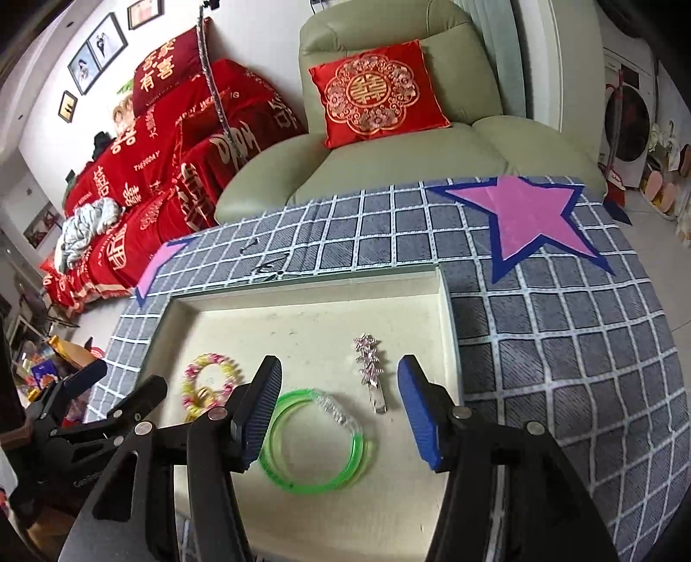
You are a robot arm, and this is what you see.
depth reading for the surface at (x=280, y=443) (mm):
169
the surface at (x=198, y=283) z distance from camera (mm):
326
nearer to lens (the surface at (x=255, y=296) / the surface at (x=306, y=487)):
surface at (x=306, y=487)
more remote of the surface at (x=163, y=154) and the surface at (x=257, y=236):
surface at (x=163, y=154)
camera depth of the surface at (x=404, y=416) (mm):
162
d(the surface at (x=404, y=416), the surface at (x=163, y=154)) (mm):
1740
